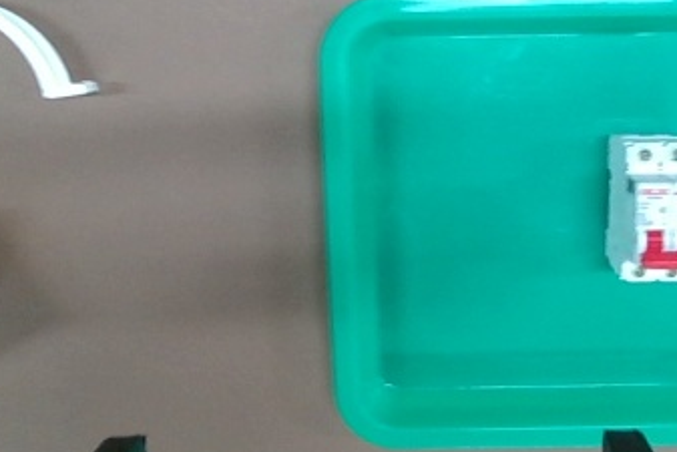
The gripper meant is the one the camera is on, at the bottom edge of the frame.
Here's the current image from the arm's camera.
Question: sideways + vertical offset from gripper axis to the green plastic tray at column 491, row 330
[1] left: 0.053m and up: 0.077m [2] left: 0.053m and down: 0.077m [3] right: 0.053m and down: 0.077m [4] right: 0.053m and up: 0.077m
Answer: 3

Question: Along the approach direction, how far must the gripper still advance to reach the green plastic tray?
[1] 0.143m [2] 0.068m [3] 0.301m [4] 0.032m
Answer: 3

